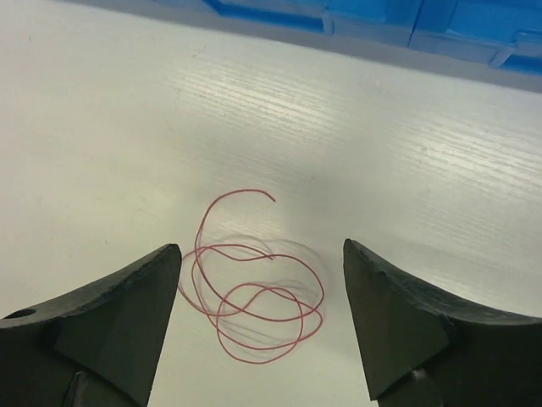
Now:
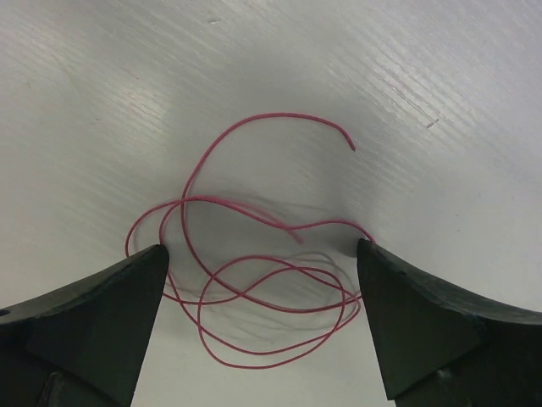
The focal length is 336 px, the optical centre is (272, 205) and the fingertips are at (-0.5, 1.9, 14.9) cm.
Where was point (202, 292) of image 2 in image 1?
[218, 309]
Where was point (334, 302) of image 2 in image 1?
[302, 312]
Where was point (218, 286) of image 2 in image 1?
[227, 306]
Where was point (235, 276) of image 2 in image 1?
[236, 298]
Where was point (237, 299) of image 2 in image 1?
[239, 313]
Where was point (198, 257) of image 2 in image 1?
[213, 287]
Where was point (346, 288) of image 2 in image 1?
[307, 303]
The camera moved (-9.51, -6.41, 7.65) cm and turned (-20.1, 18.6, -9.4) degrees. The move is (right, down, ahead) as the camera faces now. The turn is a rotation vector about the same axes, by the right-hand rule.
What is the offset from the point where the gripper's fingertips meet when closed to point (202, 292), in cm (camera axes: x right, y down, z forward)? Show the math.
In image 1: (218, 309)
Lens distortion: small
Without the rotation = (218, 309) rotated by (20.1, -18.6, 9.4) degrees = (92, 172)
Disparity in y = 172 - 292 = -120 px
Pixels from centre = 172 - 205 = -33 px
Depth = (focal length × move down - pixels from centre × move ahead) / disparity = (336 × (-6.41) - (-33) × 7.65) / (-120) = (-2153.76 - (-252.45)) / (-120) = -1901.31 / (-120) = 15.8 cm
Right of the camera = (x - centre x) × depth / focal length = (202 - 272) × 15.8 / 336 = -3.3 cm
Down from the camera = (y - centre y) × depth / focal length = (292 - 205) × 15.8 / 336 = 4.1 cm
From the fingertips = (right, down, depth) - fingertips = (-3.3, 4.1, 15.8) - (-0.5, 1.9, 14.9) = (-2.8, 2.2, 0.9) cm
Would closing now pinch that exact spot? no
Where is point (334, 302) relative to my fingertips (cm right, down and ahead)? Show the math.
In image 1: (302, 312)
Lens distortion: small
Without the rotation = (302, 312) rotated by (20.1, -18.6, 9.4) degrees = (184, 186)
Disparity in x = 184 - 334 = -150 px
Pixels from centre = 184 - 272 = -88 px
Depth = (focal length × move right - pixels from centre × move ahead) / disparity = (336 × (-9.51) - (-88) × 7.65) / (-150) = (-3195.36 - (-673.2)) / (-150) = -2522.16 / (-150) = 16.8 cm
Right of the camera = (x - centre x) × depth / focal length = (334 - 272) × 16.8 / 336 = 3.1 cm
Down from the camera = (y - centre y) × depth / focal length = (302 - 205) × 16.8 / 336 = 4.9 cm
From the fingertips = (right, down, depth) - fingertips = (3.1, 4.9, 16.8) - (-0.5, 1.9, 14.9) = (3.6, 3.0, 1.9) cm
Would closing now pinch that exact spot? no
